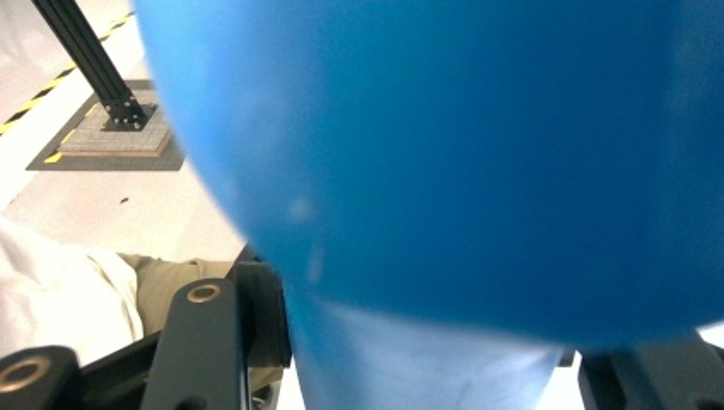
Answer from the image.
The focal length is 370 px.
Looking through the camera, the point at (166,269) is about 0.45 meters away.
Judging by eye, the point at (164,243) is 1.21 meters from the camera.
The camera sees the point at (99,125) at a depth of 1.67 meters.
The real-world distance between the point at (28,111) and the point at (166,269) is approximately 2.00 meters.
Of the point at (115,320) and the point at (115,171), the one with the larger depth is the point at (115,171).
The point at (38,128) has a depth from the camera of 1.69 meters.
From where the picture was taken, the point at (28,111) is about 1.79 meters away.
